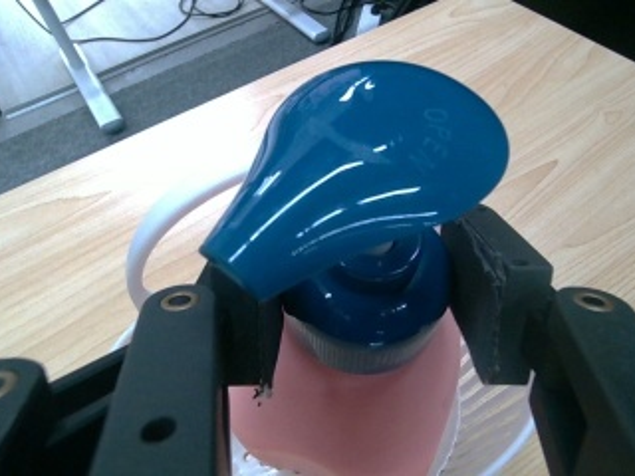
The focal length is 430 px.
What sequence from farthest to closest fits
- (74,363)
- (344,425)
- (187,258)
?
(187,258) → (74,363) → (344,425)

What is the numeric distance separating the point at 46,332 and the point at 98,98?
1.31 metres

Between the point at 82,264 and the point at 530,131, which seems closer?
the point at 82,264

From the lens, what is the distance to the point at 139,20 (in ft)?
5.48

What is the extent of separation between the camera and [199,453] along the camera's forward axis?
0.05 metres

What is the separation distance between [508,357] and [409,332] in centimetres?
2.0

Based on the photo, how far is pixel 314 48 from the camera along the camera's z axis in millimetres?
1504

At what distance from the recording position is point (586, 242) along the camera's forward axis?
0.850 feet

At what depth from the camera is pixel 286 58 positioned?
1.48 m

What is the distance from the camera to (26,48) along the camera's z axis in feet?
5.22

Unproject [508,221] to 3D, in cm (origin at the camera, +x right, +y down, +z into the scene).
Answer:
(12.4, -1.1, 27.2)

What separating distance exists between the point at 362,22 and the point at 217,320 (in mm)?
1685

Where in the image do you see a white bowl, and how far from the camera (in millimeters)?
(153,233), 118 millimeters

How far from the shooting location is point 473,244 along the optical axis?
0.287ft

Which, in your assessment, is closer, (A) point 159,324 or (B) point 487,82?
(A) point 159,324

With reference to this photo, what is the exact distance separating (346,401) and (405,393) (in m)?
0.01

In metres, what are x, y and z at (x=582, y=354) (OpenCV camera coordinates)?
(0.038, 0.017, 0.060)

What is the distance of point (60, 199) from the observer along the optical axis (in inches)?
12.17
